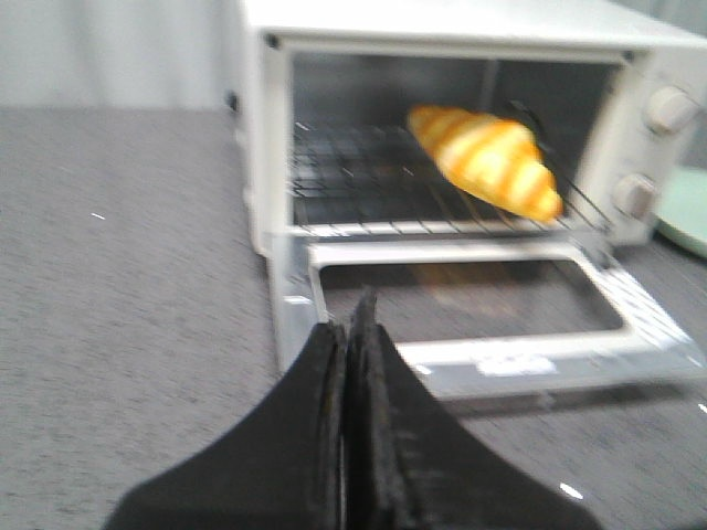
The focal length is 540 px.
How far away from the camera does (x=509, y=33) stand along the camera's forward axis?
1.214 feet

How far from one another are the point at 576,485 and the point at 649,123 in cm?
28.1

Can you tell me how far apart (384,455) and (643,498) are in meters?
0.317

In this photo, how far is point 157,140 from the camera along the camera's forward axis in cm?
65.4

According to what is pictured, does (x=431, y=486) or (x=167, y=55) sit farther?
(x=167, y=55)

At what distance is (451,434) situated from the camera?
7.5 cm

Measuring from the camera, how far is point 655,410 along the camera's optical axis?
1.223ft

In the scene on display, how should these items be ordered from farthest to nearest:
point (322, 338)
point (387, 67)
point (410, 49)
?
point (387, 67), point (410, 49), point (322, 338)

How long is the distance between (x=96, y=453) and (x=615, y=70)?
0.447 m

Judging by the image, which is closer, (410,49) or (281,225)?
(410,49)

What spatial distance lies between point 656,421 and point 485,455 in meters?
0.360

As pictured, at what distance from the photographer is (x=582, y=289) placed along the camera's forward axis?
446mm

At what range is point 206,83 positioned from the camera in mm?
737

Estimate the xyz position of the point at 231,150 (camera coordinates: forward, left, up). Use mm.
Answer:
(651, 148, 108)

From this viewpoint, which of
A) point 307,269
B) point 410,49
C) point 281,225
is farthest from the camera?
point 281,225

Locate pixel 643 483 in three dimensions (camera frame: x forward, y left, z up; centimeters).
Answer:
(32.3, -17.1, -14.4)

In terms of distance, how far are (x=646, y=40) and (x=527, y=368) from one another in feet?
0.839

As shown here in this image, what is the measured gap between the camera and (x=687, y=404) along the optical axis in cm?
37.9

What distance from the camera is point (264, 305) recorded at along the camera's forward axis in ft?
1.390

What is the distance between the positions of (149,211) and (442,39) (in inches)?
12.65

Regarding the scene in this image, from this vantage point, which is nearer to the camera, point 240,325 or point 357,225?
point 240,325

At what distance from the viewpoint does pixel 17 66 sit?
664mm

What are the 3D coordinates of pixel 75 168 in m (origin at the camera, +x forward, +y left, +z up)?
(0.580, 0.296, 0.077)
